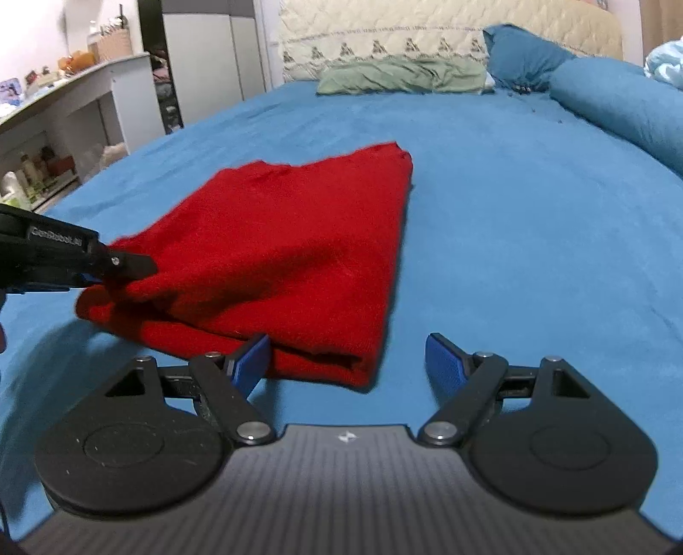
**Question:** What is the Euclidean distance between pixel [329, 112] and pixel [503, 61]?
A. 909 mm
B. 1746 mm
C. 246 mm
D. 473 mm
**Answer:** A

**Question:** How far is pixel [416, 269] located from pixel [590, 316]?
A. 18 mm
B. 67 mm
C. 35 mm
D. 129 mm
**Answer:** D

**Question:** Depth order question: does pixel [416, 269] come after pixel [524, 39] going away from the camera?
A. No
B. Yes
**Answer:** A

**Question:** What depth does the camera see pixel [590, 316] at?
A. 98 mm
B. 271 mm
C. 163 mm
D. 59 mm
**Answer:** C

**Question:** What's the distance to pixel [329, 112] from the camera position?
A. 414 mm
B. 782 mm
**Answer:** B

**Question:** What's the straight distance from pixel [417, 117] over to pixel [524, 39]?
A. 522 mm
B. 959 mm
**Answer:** B

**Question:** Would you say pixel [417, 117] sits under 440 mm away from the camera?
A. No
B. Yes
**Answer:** A

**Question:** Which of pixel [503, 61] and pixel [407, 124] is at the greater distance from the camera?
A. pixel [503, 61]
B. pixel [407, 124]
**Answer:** A

